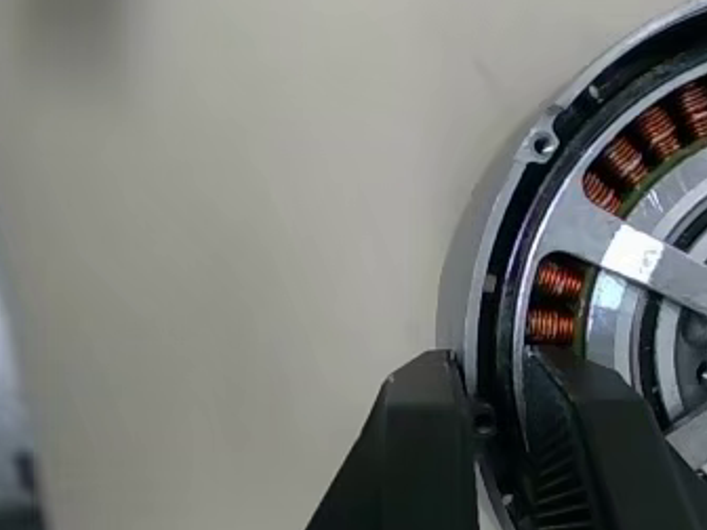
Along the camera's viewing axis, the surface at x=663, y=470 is 6.8 cm out.
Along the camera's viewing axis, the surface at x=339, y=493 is 6.9 cm out.
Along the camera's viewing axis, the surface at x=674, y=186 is 10.6 cm out.
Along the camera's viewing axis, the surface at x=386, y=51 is 13.4 cm out.
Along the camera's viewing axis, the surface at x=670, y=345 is 10.6 cm out.
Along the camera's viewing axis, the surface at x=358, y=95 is 13.4 cm out.
